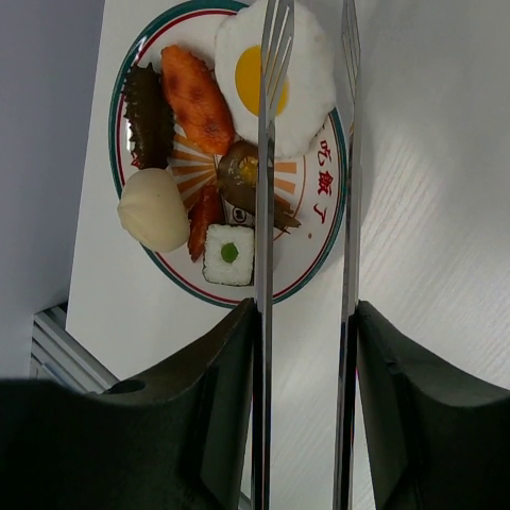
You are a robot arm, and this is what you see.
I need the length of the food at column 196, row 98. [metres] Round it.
0.07

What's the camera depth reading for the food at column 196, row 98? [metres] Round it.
0.26

